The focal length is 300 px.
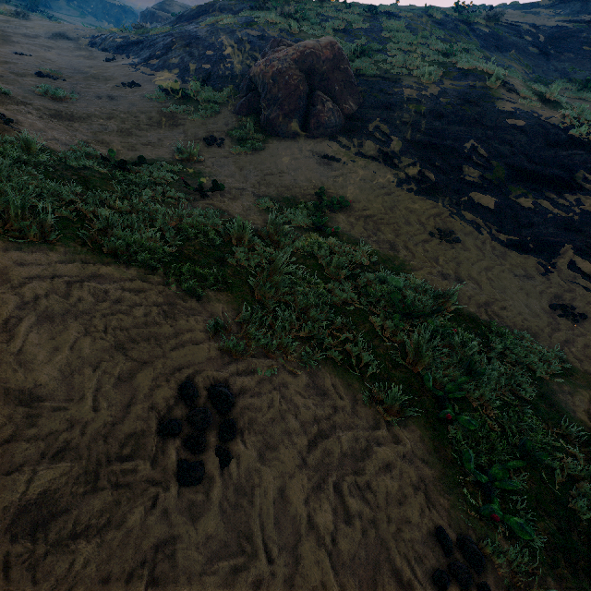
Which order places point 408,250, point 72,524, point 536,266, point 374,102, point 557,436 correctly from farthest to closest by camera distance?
1. point 374,102
2. point 536,266
3. point 408,250
4. point 557,436
5. point 72,524

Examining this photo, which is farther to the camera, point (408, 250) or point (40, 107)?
point (40, 107)

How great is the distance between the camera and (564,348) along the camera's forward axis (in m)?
4.92

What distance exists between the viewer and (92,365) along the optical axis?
7.02ft

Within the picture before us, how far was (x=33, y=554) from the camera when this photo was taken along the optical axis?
134cm

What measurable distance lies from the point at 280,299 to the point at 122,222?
2331 mm

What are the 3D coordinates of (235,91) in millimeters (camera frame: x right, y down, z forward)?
(-2343, -7887, 11445)

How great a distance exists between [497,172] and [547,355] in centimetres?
618

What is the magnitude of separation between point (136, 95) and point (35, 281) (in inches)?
452

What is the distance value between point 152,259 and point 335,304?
7.80 feet

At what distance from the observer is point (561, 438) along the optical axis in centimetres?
333

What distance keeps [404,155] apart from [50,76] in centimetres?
1198

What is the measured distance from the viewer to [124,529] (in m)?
1.53

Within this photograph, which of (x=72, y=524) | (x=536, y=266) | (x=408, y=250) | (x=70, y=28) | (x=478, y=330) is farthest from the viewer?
(x=70, y=28)

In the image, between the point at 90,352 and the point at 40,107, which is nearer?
the point at 90,352

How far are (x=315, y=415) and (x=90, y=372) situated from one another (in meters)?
1.78

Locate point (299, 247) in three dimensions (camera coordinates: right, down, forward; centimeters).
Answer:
(7, -84, 512)

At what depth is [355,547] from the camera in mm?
1943

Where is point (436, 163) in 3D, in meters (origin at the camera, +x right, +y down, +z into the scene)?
(4.14, -3.87, 8.69)

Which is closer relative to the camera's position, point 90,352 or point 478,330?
point 90,352

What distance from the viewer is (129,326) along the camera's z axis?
2.56 metres

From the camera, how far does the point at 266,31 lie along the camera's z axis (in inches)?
554

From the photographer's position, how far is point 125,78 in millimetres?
12148
